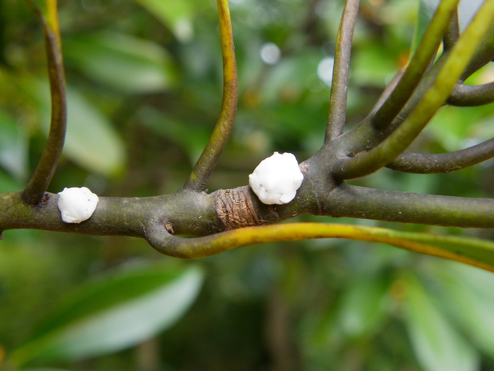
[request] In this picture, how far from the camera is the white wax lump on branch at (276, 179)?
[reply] Approx. 9 centimeters
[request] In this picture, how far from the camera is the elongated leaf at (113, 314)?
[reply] Approx. 24 centimeters
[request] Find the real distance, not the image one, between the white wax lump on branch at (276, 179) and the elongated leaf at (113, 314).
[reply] Approx. 16 centimeters
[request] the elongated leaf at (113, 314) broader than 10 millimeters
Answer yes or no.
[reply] Yes
